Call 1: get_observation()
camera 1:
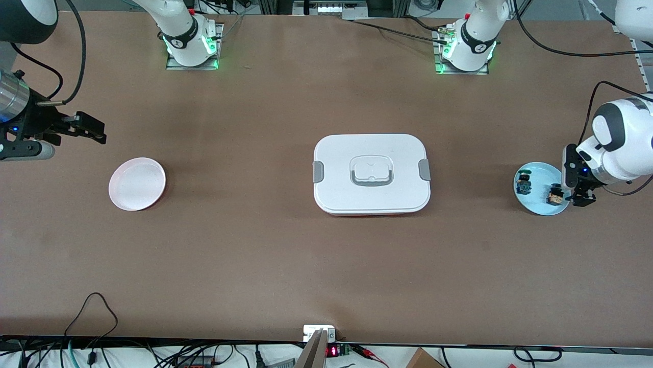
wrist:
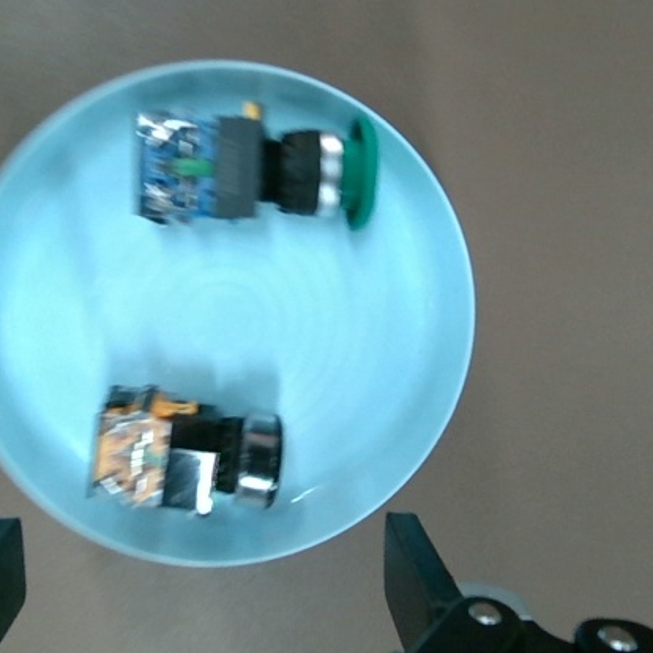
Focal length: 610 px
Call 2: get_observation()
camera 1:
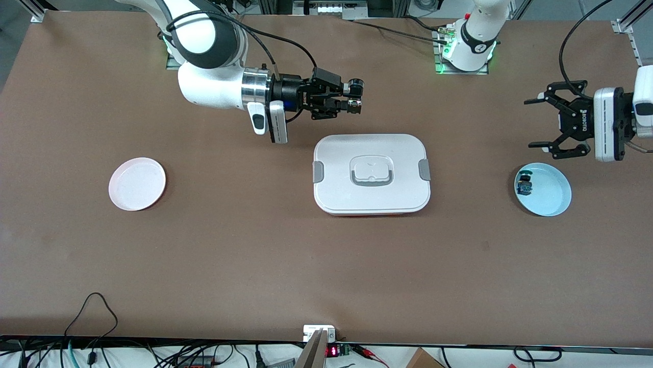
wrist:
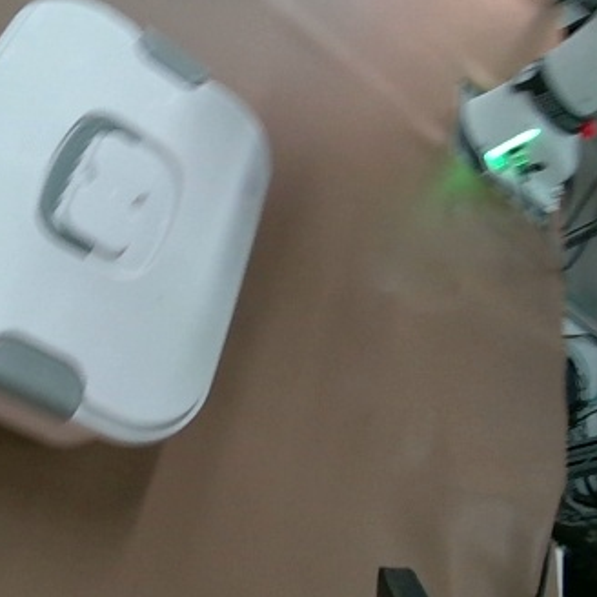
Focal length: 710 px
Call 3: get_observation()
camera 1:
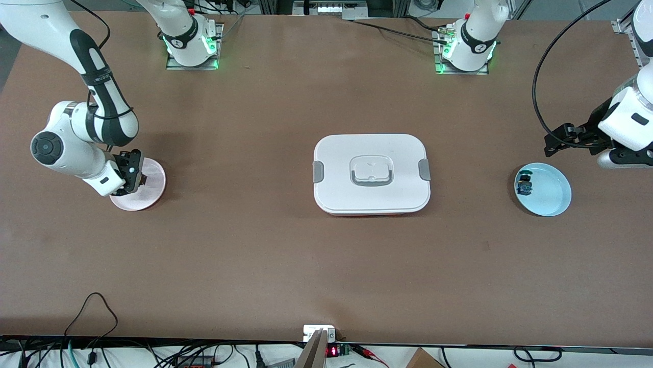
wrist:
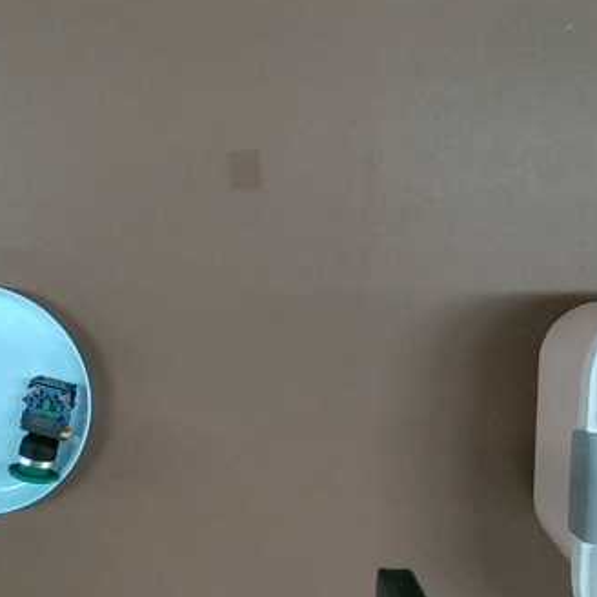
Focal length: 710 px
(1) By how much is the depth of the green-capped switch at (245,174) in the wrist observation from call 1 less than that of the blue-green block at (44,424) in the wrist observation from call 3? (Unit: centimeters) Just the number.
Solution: 34.3
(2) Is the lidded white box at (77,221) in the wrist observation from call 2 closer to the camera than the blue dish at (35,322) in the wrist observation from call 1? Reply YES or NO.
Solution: NO
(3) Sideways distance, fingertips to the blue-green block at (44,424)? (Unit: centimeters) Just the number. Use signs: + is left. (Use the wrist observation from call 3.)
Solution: 12.2
